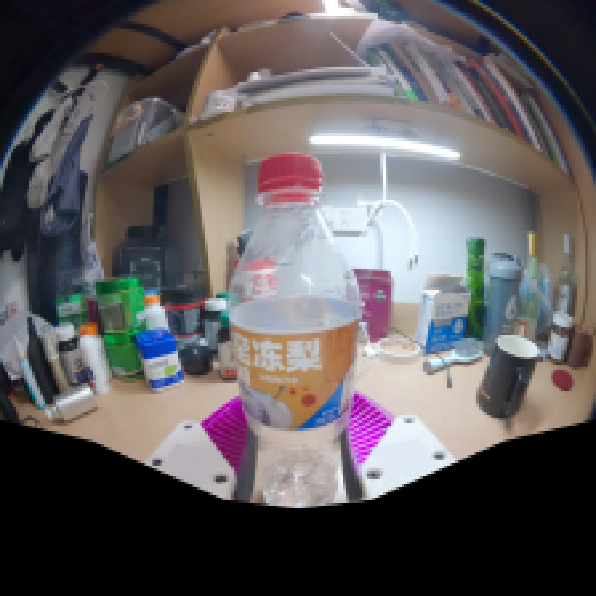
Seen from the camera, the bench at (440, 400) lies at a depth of 27.1 cm.
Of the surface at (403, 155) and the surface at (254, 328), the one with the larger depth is the surface at (403, 155).
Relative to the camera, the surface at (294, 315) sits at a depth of 7.5 cm.
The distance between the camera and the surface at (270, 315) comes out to 7.6 cm.
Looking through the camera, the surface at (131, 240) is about 49.1 cm away.
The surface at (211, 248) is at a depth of 48.3 cm.
